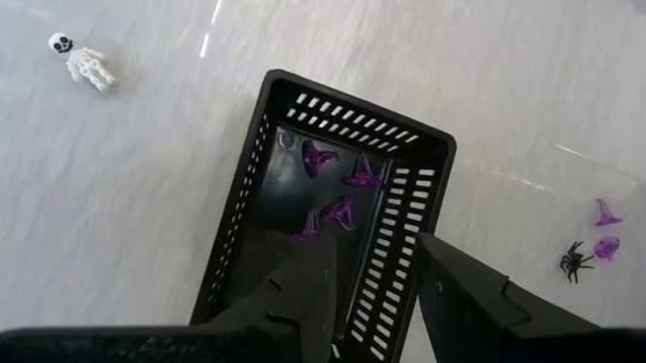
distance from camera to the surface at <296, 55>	24 cm
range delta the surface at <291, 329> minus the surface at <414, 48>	-21 cm
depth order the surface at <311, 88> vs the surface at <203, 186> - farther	the surface at <203, 186>
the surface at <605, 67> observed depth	30 cm
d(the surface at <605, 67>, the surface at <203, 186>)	34 cm
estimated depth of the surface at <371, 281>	24 cm
